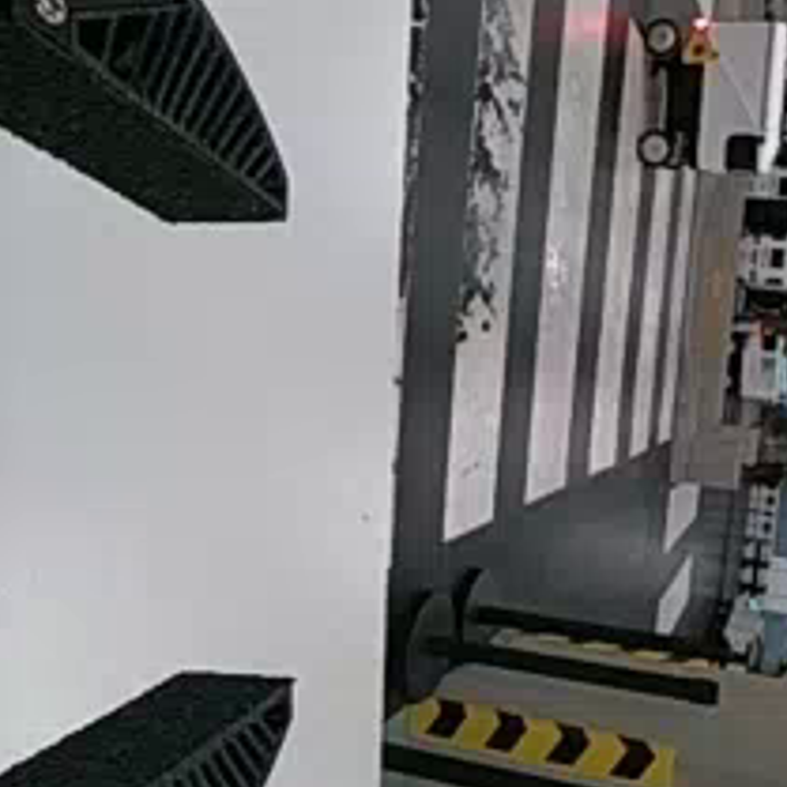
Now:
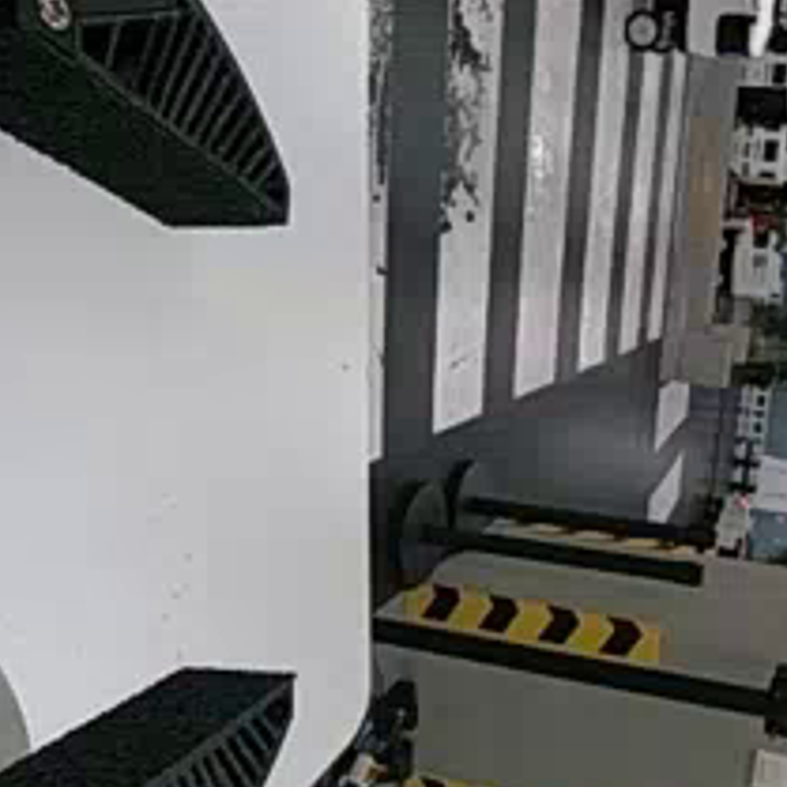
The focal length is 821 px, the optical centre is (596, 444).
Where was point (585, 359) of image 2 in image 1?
[596, 463]
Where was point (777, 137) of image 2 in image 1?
[783, 245]
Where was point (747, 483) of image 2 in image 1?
[757, 584]
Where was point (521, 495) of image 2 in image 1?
[529, 603]
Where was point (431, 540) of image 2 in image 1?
[437, 652]
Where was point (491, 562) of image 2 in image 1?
[498, 676]
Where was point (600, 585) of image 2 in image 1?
[611, 702]
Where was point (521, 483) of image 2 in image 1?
[530, 589]
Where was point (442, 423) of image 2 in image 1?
[453, 530]
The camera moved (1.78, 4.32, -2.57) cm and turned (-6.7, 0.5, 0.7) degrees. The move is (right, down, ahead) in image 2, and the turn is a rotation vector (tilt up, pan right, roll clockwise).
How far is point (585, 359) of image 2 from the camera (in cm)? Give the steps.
Match in image 1: (596, 463)
Lens distortion: small
Corrected for the turn = (596, 463) rotated by (6.7, -0.5, -0.7) degrees = (588, 367)
Shift in y = 367 - 359 = 8 px, too small to triangulate
Depth ≈ 427.8 cm
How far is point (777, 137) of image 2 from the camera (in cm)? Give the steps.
Match in image 1: (783, 245)
Lens distortion: small
Corrected for the turn = (783, 245) rotated by (6.7, -0.5, -0.7) degrees = (779, 138)
Shift in x = 779 - 777 = 2 px, too small to triangulate
Depth ≈ 846.9 cm
